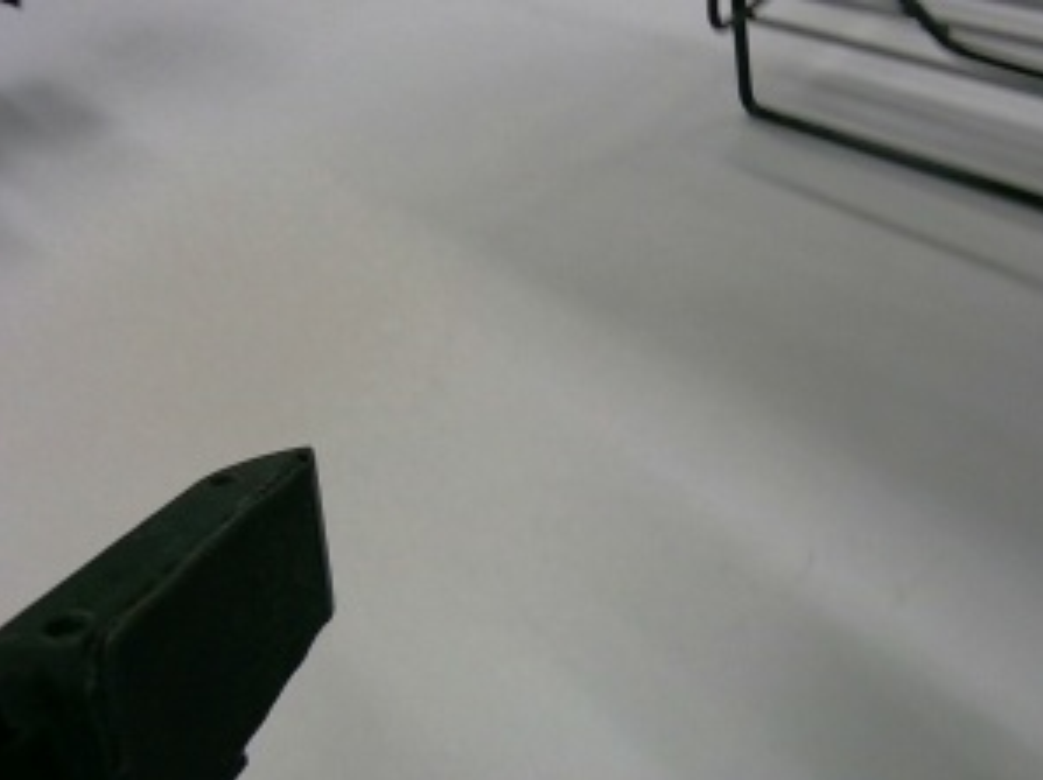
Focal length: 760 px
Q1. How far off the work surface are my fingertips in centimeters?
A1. 5.4

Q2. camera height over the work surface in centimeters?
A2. 14.8

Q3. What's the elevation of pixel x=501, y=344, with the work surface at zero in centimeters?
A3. 0.0

